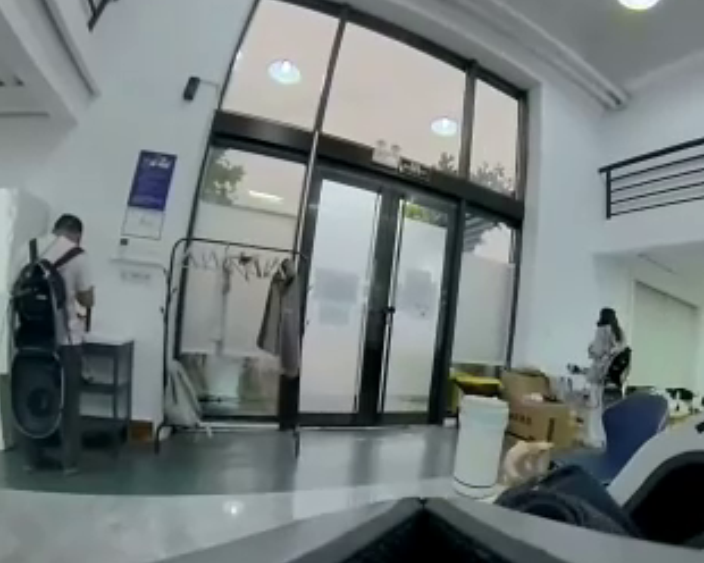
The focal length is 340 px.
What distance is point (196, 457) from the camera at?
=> 2.12 m
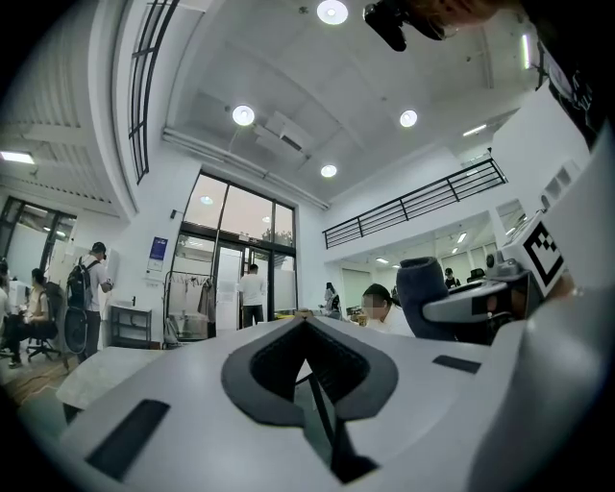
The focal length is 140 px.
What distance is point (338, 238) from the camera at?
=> 5.17 m
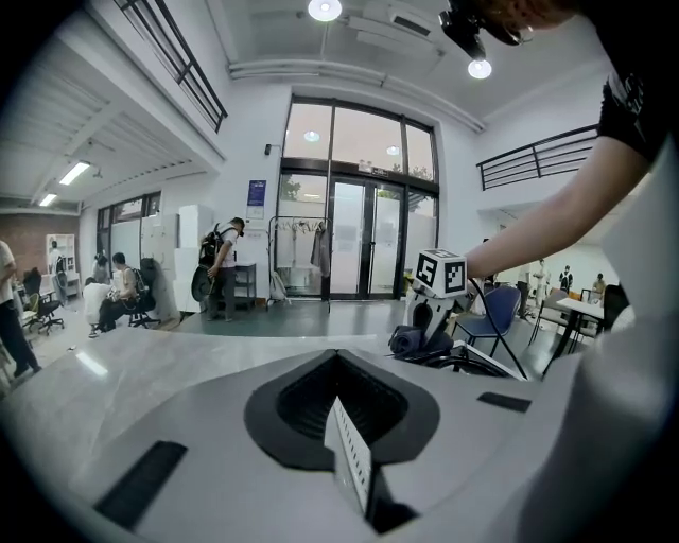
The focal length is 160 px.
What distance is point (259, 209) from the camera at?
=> 2.39 m
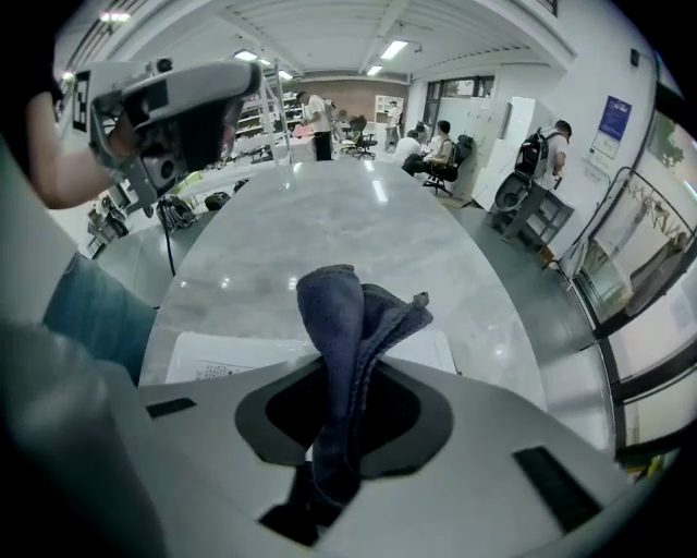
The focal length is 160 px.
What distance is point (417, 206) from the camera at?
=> 0.42 m
